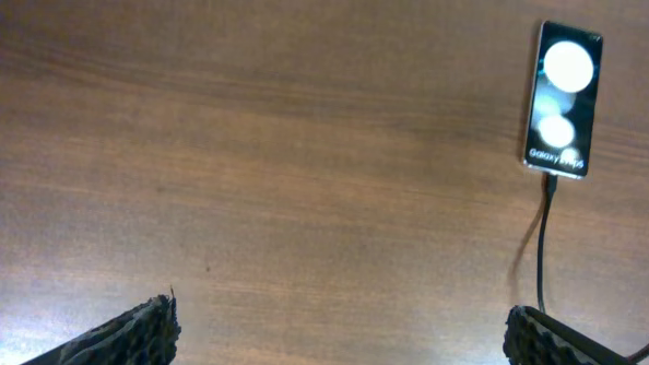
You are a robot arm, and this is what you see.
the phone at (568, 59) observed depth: 38.6 cm
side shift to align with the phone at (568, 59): Right: 24.1 cm
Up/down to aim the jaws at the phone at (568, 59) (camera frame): Up
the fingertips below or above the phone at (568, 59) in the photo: Below
